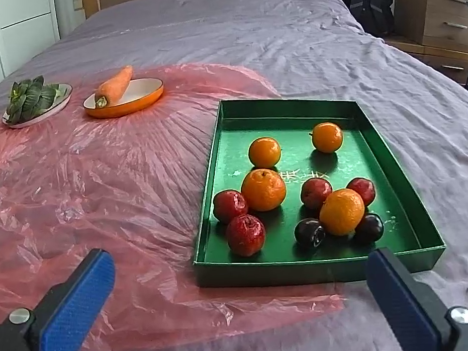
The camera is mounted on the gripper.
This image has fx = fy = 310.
> If the apples and the bok choy swapped places, would the apples end up closer to the camera than it is now?
no
> Sliding the carrot straight sideways in the image until it meets the apples, which direction would it travel: right or left?
right
> If a robot told to pick up whichever of the carrot or the apples is on the right grabbed the wrong one, which did it grab?
the carrot
> Which word should not go in the gap of 'in real life, the bok choy is ___ than the apples', bigger or smaller?
smaller
> Suppose the bok choy gets the label 'larger item' and the apples gets 'smaller item'. Is that labeling mistaken?
no
> If an ultrasonic sensor beside the lens pinged both, which echo would return first: the apples or the bok choy?
the apples
